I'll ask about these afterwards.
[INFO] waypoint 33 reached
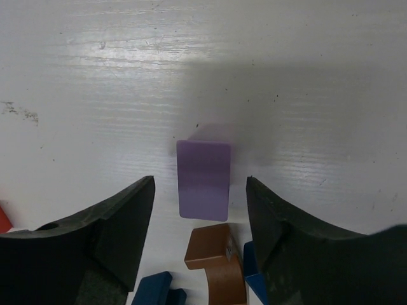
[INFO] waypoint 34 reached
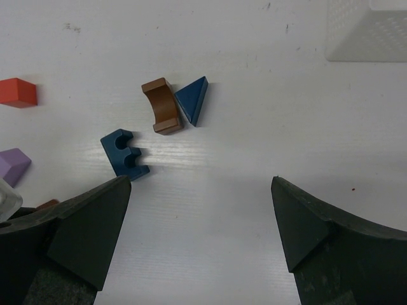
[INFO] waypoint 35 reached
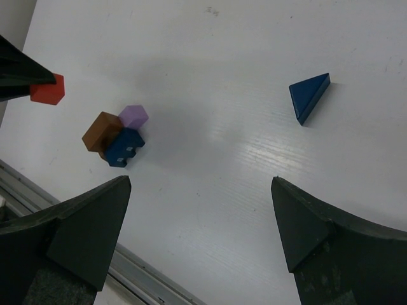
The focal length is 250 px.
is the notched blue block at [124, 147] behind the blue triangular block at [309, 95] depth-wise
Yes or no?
Yes
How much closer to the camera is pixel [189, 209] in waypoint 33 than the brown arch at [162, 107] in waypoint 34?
15.3 cm
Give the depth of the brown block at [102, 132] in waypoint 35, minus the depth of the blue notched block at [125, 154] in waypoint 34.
7.9 cm
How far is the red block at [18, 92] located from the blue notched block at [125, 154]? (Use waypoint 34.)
16.3 cm
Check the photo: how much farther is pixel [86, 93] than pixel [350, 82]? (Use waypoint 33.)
2.1 cm
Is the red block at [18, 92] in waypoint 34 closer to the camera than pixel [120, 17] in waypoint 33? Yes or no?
No
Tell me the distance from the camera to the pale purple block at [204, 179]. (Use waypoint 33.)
13.9 cm
